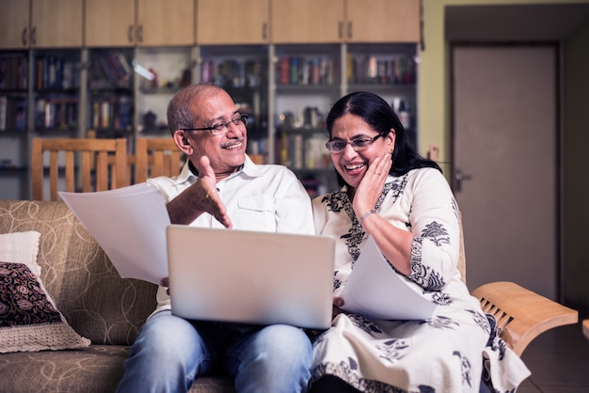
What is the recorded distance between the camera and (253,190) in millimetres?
1612

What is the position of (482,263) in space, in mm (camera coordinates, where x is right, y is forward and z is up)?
(1572, 4898, -564)

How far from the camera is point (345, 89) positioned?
4.11 metres

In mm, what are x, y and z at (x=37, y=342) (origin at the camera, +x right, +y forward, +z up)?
(-684, 1554, -389)

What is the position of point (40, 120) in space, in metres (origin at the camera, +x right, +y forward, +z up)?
(-1.86, 4.28, 0.55)

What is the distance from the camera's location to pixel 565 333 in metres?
3.59

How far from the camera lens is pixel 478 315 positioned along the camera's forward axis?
1.33 m

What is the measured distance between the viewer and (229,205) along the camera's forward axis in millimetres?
1580

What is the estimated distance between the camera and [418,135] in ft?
13.2

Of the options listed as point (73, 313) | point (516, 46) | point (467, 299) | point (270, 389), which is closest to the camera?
point (270, 389)

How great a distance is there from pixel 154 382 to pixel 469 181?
4175mm

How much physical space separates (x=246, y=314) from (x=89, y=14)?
3653 millimetres

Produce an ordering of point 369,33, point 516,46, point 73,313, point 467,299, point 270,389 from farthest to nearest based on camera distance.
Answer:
point 516,46
point 369,33
point 73,313
point 467,299
point 270,389

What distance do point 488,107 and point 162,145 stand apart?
3.16m

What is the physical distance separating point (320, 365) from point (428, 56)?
11.4 ft

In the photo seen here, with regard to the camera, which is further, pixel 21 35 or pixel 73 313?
pixel 21 35

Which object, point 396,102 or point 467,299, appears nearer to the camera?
point 467,299

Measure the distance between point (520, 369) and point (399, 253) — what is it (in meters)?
0.35

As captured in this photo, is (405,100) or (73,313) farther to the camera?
(405,100)

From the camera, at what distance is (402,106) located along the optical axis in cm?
407

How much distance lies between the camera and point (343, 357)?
1168 mm

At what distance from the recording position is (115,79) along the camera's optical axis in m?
4.22

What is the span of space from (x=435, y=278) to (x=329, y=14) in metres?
3.09
